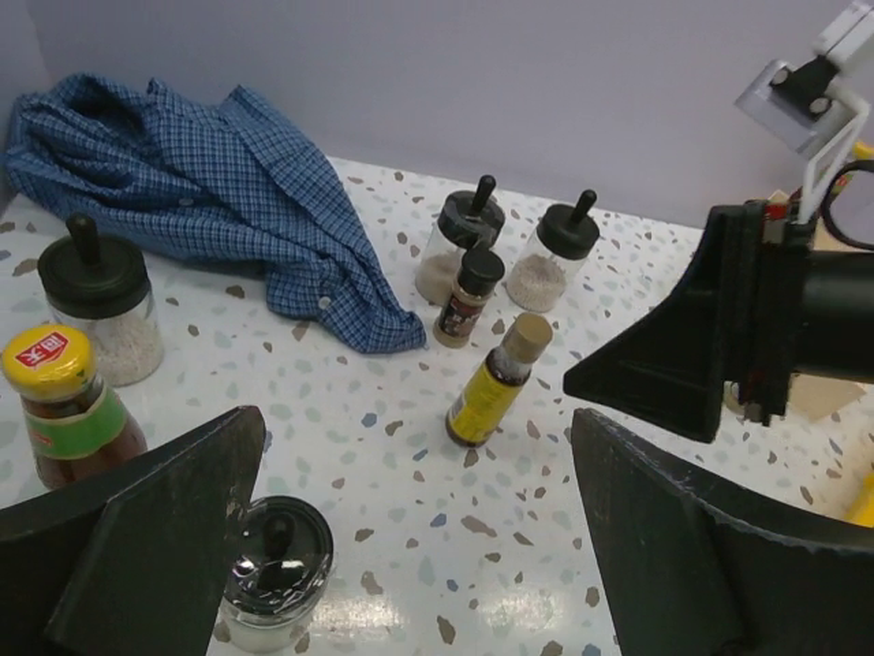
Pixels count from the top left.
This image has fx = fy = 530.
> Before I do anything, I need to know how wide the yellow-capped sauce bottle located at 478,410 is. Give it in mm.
Around 34 millimetres across.
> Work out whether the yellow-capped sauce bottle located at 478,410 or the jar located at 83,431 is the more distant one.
The yellow-capped sauce bottle, by depth.
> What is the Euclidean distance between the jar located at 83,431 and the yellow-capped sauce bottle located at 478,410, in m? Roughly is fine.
0.27 metres
